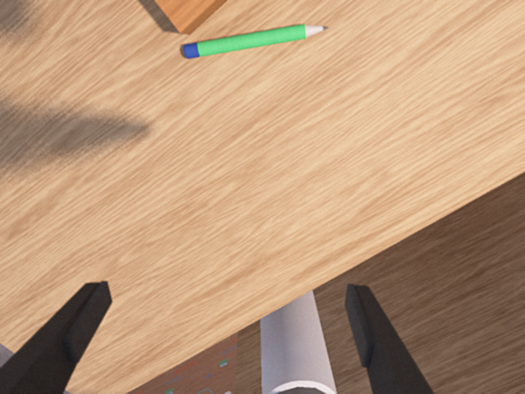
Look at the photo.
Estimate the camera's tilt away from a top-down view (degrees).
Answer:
24°
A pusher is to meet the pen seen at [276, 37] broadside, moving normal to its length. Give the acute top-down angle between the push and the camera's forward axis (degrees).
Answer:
9°
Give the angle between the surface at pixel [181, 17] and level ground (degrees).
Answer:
0°
